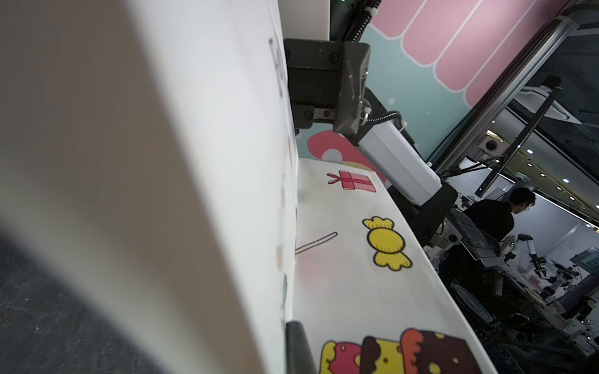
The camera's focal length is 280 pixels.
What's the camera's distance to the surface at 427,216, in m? ~0.459 metres.
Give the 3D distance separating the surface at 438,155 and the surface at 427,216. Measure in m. ~0.348 metres.
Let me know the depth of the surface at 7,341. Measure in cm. ~33.3 centimetres.
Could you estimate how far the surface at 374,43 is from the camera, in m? ~0.642 metres.
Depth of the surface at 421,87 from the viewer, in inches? ~27.0 inches.
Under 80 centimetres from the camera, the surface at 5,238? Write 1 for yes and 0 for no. 1
